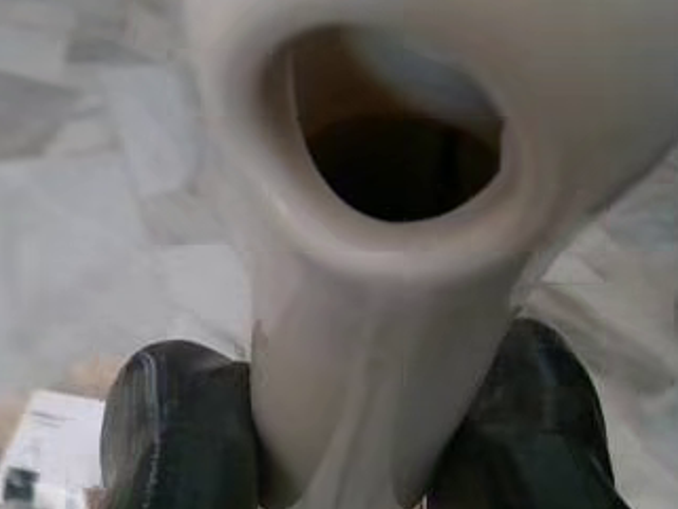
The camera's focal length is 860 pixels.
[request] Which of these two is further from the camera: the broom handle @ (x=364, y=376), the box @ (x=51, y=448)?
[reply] box
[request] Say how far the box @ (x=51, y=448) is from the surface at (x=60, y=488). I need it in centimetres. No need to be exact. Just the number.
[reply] 5
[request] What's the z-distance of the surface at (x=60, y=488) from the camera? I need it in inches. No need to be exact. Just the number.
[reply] 33
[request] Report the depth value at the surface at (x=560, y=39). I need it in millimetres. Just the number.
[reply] 73
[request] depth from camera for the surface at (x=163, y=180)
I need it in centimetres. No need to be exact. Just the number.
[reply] 129
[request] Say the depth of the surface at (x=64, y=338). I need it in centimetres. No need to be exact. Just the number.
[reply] 103
